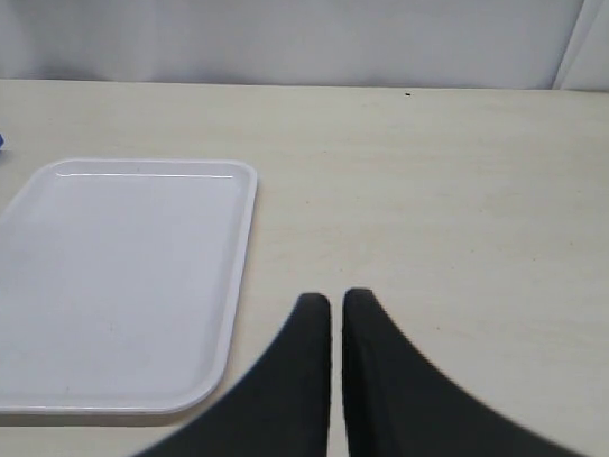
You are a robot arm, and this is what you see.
- the surface at (60, 394) depth (from camera): 31.3 cm.
- d(the surface at (45, 382), the surface at (224, 152)): 28.0 cm.
- distance from camera to the surface at (224, 152): 54.0 cm.
- the surface at (45, 382) camera range: 32.0 cm.
- the surface at (25, 48) range from camera: 66.3 cm.
